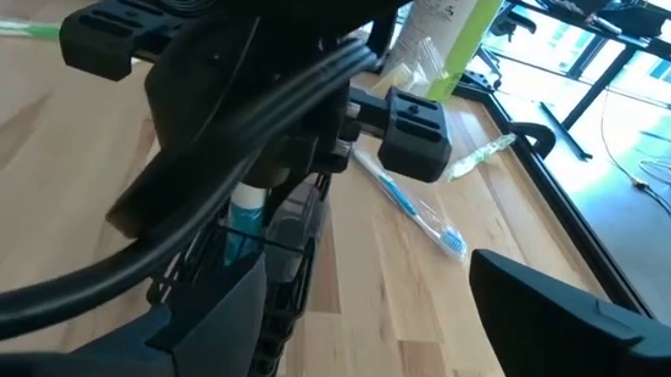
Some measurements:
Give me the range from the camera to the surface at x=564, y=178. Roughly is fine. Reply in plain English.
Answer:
Roughly 2.58 meters from the viewpoint.
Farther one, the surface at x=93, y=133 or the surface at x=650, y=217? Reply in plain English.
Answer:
It would be the surface at x=650, y=217.
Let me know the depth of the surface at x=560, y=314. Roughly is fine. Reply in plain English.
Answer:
Looks like 0.07 meters.
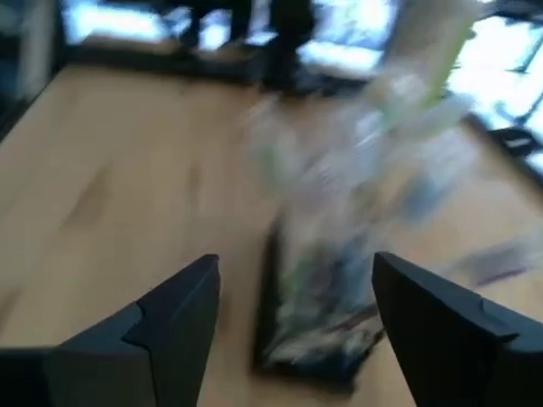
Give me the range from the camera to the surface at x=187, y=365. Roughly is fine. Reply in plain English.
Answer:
Roughly 0.08 meters from the viewpoint.
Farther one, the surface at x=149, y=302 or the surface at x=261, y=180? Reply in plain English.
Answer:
It would be the surface at x=261, y=180.
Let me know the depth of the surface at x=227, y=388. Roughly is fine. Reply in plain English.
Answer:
Looks like 0.26 meters.
